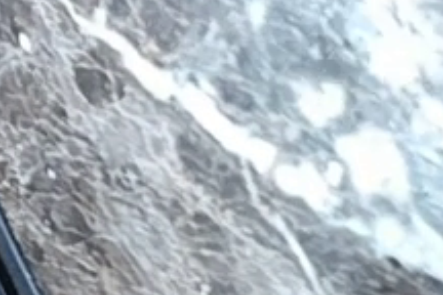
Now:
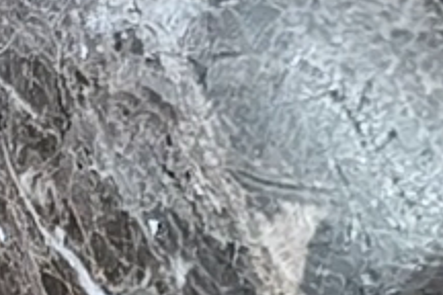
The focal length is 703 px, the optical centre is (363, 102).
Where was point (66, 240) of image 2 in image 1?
[108, 20]
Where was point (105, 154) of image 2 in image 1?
out of view
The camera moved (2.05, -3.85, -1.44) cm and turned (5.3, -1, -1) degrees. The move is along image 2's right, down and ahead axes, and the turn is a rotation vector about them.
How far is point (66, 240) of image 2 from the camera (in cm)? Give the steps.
Same point in image 1: (108, 20)
Lens distortion: too large to triangulate
Estimated depth: about 15.7 cm
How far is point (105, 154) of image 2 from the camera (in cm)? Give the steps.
Same point in image 1: out of view, so can't triangulate
Estimated depth: about 14.9 cm
